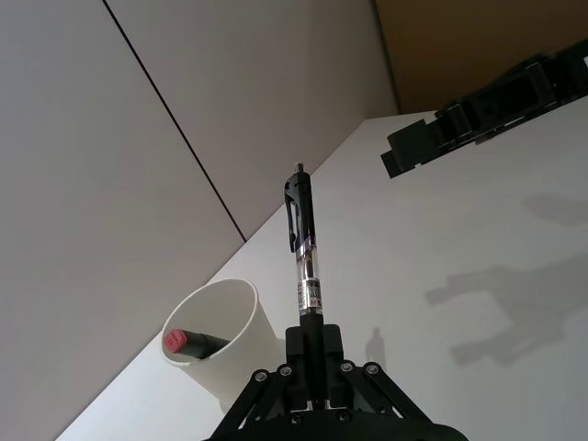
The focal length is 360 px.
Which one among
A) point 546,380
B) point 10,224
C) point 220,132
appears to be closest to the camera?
point 546,380

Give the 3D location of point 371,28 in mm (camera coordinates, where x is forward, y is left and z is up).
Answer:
(811, -172, 422)

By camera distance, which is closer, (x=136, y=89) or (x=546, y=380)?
(x=546, y=380)

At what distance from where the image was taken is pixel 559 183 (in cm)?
46.1

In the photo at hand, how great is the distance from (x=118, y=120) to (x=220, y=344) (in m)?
0.301

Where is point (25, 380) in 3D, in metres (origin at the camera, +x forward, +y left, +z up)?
(0.374, 0.281, -0.173)

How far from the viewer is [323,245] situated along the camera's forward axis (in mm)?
495

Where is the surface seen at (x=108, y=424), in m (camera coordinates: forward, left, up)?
(0.378, 0.197, -0.221)

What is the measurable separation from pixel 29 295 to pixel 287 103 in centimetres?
46.2

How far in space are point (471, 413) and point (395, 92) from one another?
794 millimetres

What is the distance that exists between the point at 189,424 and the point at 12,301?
0.712 ft

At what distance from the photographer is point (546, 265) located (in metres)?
0.364

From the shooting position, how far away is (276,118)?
614mm

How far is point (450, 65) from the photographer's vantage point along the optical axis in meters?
0.781

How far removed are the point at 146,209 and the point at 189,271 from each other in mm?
109

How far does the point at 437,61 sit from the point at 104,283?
0.775 metres

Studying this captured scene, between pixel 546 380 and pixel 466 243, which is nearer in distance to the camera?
pixel 546 380

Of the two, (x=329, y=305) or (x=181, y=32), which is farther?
(x=181, y=32)

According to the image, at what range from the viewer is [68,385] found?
40.3cm

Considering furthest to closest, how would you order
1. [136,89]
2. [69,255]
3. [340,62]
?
1. [340,62]
2. [136,89]
3. [69,255]

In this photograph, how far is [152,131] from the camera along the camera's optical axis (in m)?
0.457

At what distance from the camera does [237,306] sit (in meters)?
0.322

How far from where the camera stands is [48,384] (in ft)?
1.276
